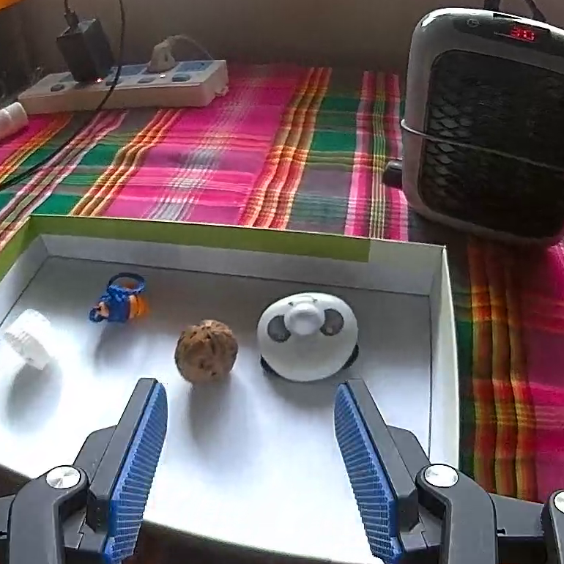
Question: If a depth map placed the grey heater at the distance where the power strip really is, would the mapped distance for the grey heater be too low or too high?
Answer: too high

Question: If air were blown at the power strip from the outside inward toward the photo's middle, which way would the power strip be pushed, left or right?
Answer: right

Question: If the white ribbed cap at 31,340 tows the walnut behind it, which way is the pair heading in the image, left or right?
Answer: left

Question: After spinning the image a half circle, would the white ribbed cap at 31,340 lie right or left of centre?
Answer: right

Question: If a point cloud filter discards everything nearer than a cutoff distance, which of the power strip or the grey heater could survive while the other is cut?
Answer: the power strip

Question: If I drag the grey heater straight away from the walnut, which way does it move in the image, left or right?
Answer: right

